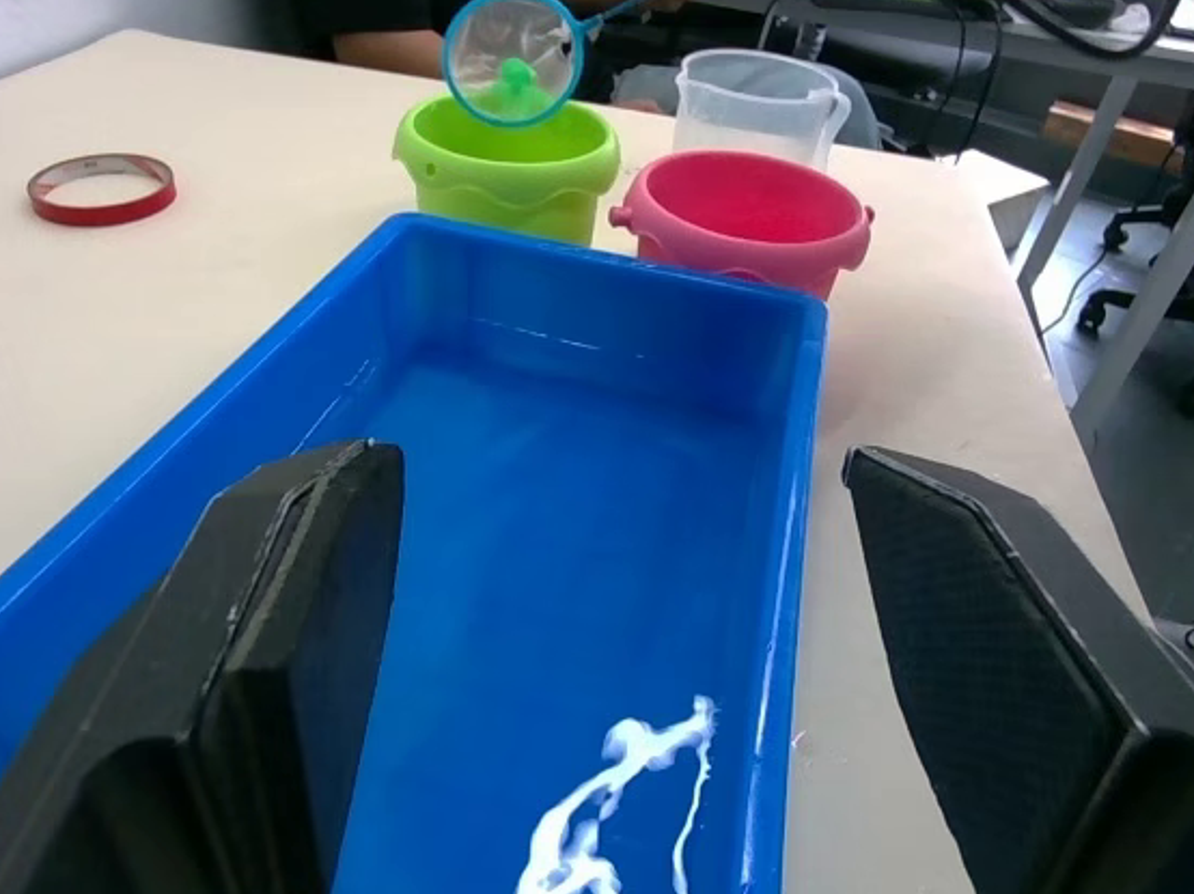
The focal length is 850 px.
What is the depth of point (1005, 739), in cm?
6.6
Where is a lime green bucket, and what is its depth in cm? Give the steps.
Location: (535, 182)
Opposite edges: (397, 137), (613, 180)
Span in pixels = sqrt((613 - 397)^2 + (180 - 137)^2) = 220 px
True span: about 11.4 cm
Depth = focal length * true span / span in pixels = 850 * 11.4 / 220 = 44.0 cm
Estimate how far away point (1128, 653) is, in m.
0.06
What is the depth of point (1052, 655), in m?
0.06
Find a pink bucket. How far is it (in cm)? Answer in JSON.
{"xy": [731, 214], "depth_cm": 44.9}
